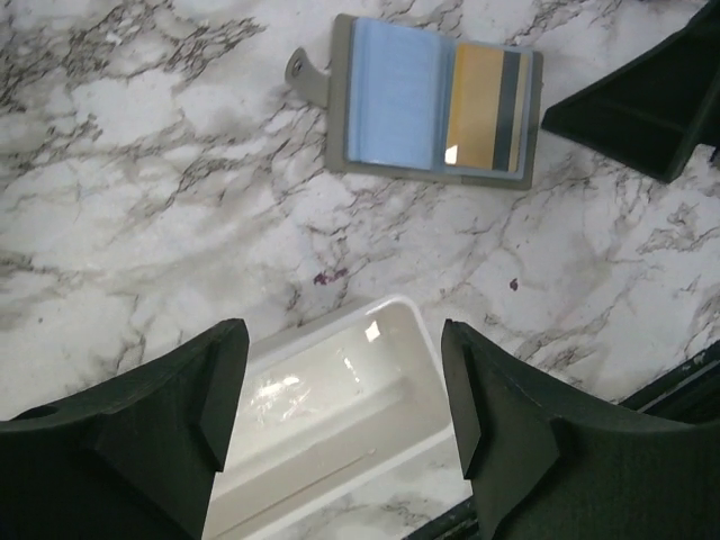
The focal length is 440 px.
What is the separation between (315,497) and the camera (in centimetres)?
25.6

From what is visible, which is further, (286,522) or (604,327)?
(604,327)

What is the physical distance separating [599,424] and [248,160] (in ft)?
0.889

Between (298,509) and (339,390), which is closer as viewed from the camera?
(298,509)

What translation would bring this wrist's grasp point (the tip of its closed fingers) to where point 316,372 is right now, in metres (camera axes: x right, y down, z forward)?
(-0.026, 0.048, 0.155)

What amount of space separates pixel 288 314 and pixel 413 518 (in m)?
0.187

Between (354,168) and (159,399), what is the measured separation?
24.5cm

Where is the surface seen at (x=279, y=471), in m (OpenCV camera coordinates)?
(-0.057, 0.132, 0.295)

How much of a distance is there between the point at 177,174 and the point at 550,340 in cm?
30.5

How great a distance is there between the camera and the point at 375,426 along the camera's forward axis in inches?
12.31

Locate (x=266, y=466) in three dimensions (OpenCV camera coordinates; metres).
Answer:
(-0.067, 0.131, 0.302)

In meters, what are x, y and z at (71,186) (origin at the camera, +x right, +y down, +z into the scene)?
(-0.179, -0.055, 0.267)

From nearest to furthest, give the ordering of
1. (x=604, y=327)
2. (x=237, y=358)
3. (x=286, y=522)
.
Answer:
1. (x=237, y=358)
2. (x=286, y=522)
3. (x=604, y=327)

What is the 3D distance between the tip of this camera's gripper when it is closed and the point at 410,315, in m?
0.121

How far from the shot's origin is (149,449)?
0.082m

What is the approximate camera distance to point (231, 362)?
5.18 inches

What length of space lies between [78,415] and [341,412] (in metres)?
0.261

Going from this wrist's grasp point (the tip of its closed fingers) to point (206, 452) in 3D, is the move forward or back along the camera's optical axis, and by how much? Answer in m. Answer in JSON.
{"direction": "back", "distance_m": 0.037}

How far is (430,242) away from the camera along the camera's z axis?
32.6 centimetres

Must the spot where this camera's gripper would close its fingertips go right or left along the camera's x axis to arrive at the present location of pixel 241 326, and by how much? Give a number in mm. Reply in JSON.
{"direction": "left", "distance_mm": 34}

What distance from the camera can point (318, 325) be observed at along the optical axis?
267 mm

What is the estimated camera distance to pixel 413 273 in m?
0.325

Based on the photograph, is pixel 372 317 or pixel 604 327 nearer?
pixel 372 317

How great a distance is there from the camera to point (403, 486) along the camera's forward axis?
1.096 ft

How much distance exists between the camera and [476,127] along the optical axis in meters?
0.314

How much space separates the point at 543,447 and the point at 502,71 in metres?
0.307

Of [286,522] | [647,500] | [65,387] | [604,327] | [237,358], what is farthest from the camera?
[604,327]
